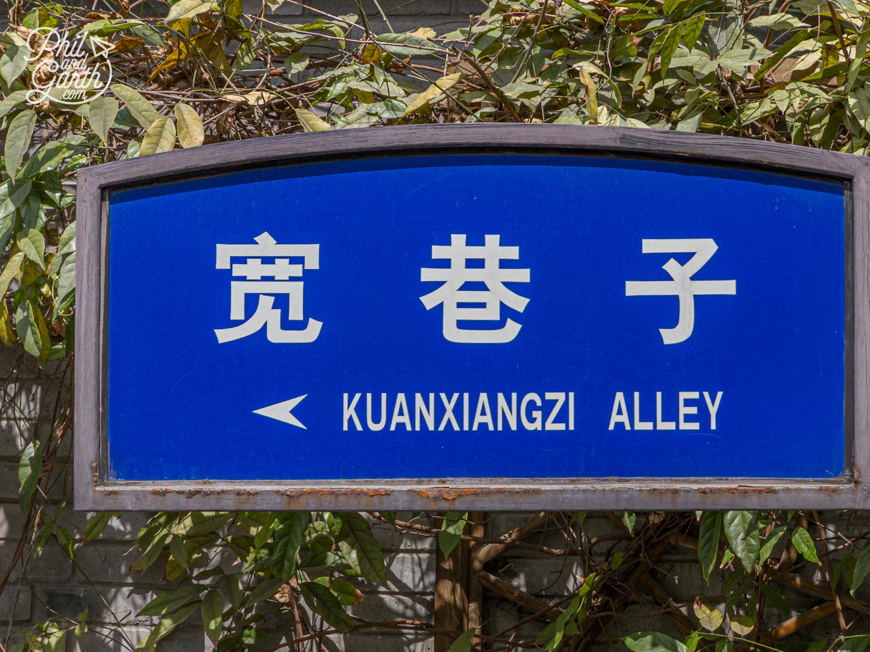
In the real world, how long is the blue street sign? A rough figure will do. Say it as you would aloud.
eighty-three centimetres
